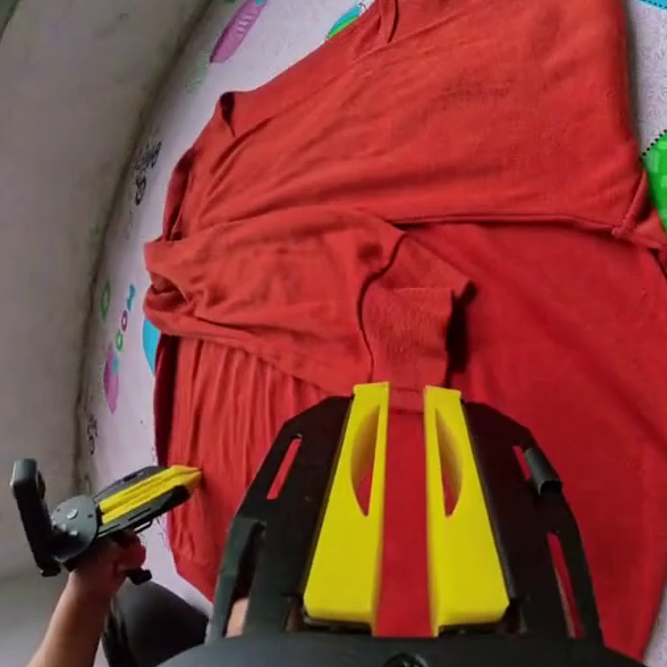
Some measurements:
How far away from the viewer does the spot at pixel (649, 490) sit in mm? Looks like 113 mm.
How far away from the viewer does the spot at pixel (227, 157) sit in mm? Looks like 390 mm.
How far away from the viewer does the spot at pixel (404, 650) sit in mm? Looks like 40 mm.
